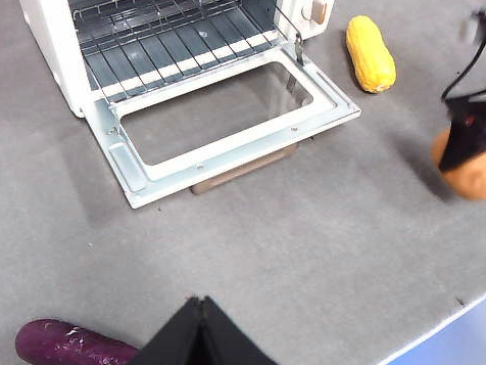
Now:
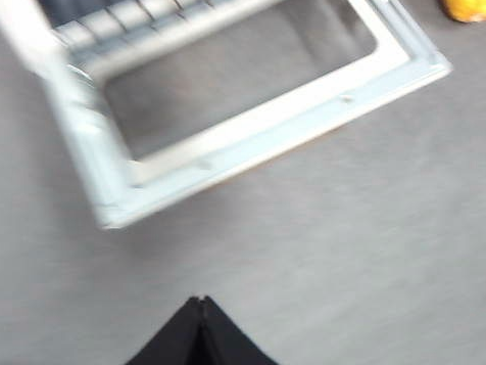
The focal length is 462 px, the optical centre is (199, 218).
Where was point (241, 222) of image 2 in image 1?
[225, 215]
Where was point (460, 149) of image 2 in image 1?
[376, 170]
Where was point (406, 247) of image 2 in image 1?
[344, 232]
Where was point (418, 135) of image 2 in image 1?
[346, 161]
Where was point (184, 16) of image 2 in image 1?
[182, 80]
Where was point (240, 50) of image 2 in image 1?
[220, 107]
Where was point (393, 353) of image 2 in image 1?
[340, 301]
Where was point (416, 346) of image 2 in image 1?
[356, 296]
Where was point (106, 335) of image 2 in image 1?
[125, 292]
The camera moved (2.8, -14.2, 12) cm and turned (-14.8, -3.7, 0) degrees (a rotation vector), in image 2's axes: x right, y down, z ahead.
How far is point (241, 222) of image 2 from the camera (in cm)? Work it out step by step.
In image 1: (225, 215)
Lens distortion: small
Without the rotation = (225, 215) rotated by (14.8, 3.7, 0) degrees = (257, 92)
Disparity in y = 92 - 222 = -130 px
Pixels from centre = 92 - 218 = -126 px
Depth = (focal length * move down - pixels from centre * move ahead) / disparity = (462 * (-14.2) - (-126) * 12) / (-130) = (-6560.4 - (-1512)) / (-130) = -5048.4 / (-130) = 38.8 cm
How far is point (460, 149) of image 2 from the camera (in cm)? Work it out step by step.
In image 1: (376, 170)
Lens distortion: small
Without the rotation = (376, 170) rotated by (14.8, 3.7, 0) degrees = (424, 40)
Disparity in y = 40 - 149 = -109 px
Pixels from centre = 40 - 218 = -178 px
Depth = (focal length * move down - pixels from centre * move ahead) / disparity = (462 * (-14.2) - (-178) * 12) / (-109) = (-6560.4 - (-2136)) / (-109) = -4424.4 / (-109) = 40.6 cm
